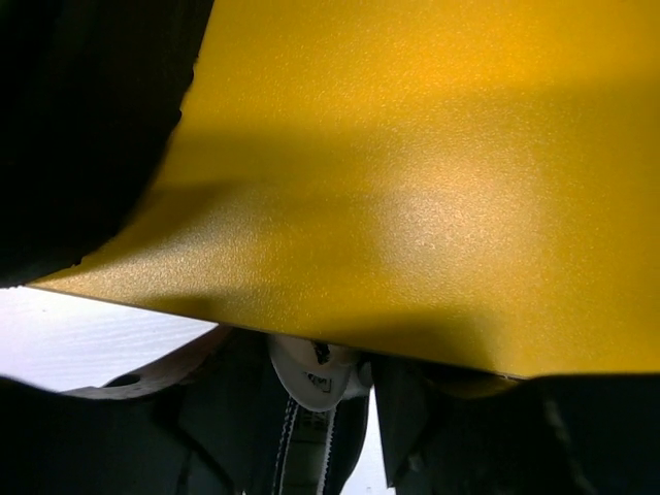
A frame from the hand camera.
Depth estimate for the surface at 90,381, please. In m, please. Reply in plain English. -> The distance from the camera to the surface at 90,381 is 0.339 m.
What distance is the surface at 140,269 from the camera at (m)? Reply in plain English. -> Measured from the camera, the surface at 140,269 is 0.071 m away.
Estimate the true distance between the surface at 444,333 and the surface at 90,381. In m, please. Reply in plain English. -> Measured point to point, the surface at 444,333 and the surface at 90,381 are 0.359 m apart.
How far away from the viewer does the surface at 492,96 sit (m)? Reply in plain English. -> The image puts the surface at 492,96 at a depth of 0.073 m.
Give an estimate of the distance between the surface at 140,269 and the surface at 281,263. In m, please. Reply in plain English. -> distance from the surface at 140,269 to the surface at 281,263 is roughly 0.025 m
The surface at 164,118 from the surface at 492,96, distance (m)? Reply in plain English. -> In the real scene, the surface at 164,118 and the surface at 492,96 are separated by 0.057 m, point to point.
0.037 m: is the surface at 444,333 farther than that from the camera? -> yep
